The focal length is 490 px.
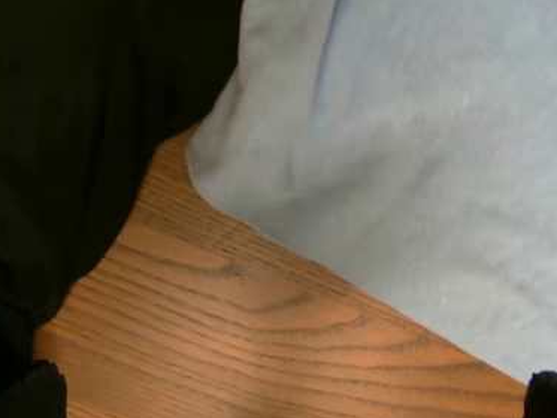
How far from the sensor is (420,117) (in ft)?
0.670

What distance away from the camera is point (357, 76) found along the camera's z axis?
203 mm

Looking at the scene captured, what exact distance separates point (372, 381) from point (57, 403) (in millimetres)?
183

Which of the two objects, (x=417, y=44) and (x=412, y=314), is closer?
(x=417, y=44)

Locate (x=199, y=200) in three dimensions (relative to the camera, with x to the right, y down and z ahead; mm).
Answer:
(-37, -4, 228)

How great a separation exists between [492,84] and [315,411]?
184 millimetres

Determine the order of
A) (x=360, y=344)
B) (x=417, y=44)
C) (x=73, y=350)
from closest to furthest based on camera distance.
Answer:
(x=417, y=44) < (x=360, y=344) < (x=73, y=350)

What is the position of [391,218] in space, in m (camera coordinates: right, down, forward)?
(0.052, 0.005, 0.219)

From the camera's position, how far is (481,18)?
18.9cm

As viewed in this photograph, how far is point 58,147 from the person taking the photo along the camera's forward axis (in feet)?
0.698

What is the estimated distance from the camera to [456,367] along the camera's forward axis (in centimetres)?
23.8

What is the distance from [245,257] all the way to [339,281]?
0.047 meters

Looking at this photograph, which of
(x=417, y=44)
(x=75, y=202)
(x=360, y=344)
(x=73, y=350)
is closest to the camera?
(x=417, y=44)

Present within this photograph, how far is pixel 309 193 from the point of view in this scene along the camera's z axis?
0.221 m

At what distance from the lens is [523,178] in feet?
0.676

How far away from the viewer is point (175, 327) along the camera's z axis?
0.251 m

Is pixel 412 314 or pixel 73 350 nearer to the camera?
pixel 412 314

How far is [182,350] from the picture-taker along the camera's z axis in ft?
0.836

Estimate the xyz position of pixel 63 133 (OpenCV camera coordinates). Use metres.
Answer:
(-0.092, -0.032, 0.211)

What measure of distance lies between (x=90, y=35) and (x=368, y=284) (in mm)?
162

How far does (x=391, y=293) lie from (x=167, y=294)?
111 millimetres

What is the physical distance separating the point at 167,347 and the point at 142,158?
0.333 ft

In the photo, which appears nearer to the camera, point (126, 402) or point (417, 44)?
point (417, 44)
